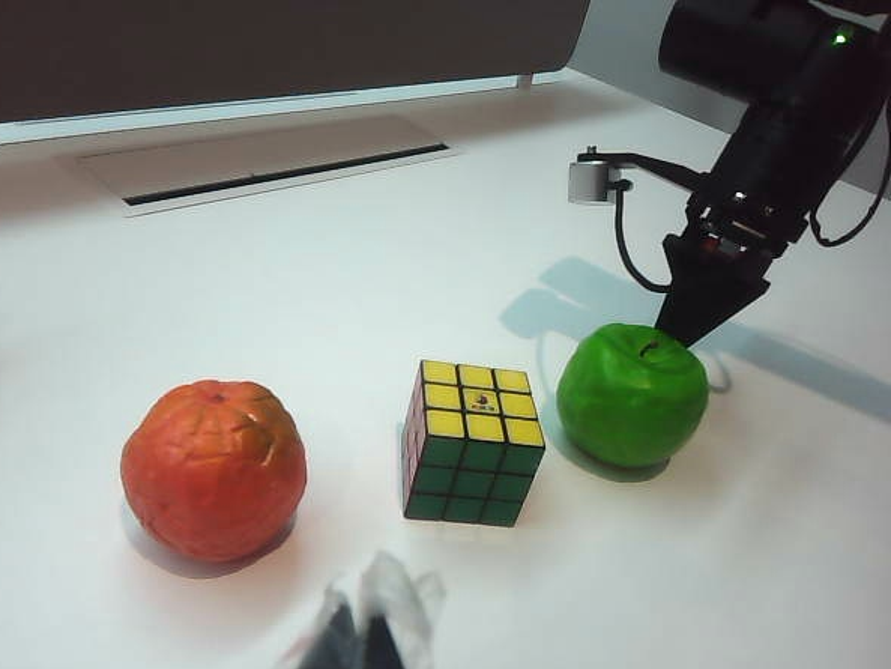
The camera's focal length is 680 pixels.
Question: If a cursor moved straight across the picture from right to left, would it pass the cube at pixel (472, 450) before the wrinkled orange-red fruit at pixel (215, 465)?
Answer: Yes

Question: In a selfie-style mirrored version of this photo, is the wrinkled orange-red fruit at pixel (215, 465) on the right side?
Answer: Yes

